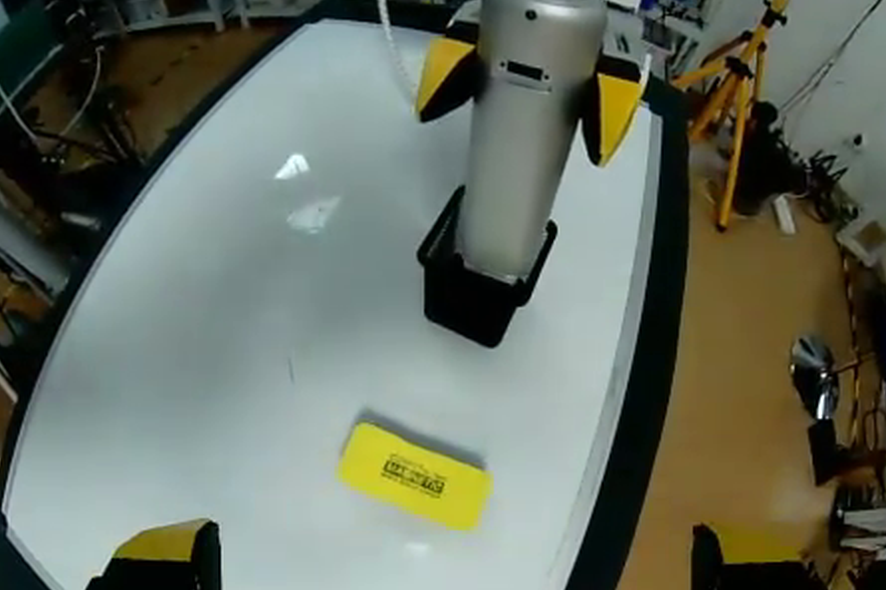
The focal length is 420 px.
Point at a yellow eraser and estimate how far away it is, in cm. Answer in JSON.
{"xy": [387, 467], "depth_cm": 29.6}
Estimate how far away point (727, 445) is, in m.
1.161
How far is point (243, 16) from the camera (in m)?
1.601
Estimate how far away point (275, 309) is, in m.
0.355
